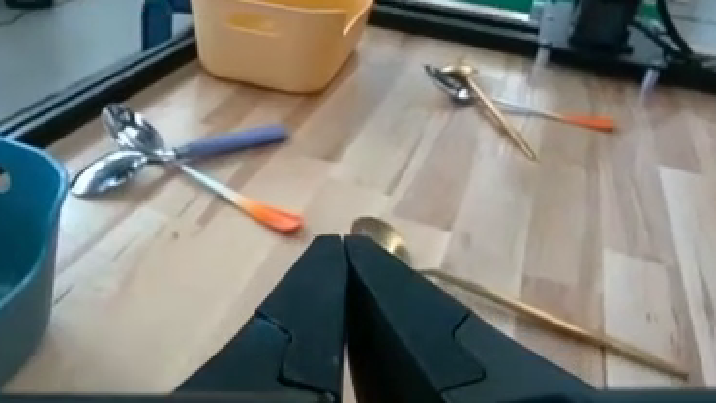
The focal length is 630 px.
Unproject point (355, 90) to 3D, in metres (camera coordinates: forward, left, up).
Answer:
(0.567, 0.004, 0.101)

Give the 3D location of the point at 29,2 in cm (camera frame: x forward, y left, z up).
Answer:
(316.5, 178.6, 107.7)

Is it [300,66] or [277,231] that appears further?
[300,66]

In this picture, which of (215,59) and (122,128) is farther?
(215,59)

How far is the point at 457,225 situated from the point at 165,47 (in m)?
0.321

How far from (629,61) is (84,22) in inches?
117.45

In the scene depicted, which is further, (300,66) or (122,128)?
(300,66)

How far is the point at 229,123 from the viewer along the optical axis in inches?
18.87

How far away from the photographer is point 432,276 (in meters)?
0.356

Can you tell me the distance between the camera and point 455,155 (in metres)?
0.484

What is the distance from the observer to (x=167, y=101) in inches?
19.63

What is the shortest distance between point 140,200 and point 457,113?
0.291 m

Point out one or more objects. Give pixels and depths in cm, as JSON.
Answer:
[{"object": "all-gold slender spoon", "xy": [515, 301], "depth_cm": 34.5}]

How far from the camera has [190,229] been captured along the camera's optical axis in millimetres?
360

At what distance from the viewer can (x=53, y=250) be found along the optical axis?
251mm

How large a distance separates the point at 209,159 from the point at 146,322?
0.527ft

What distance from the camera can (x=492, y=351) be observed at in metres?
0.069

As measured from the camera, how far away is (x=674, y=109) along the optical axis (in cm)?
61.6
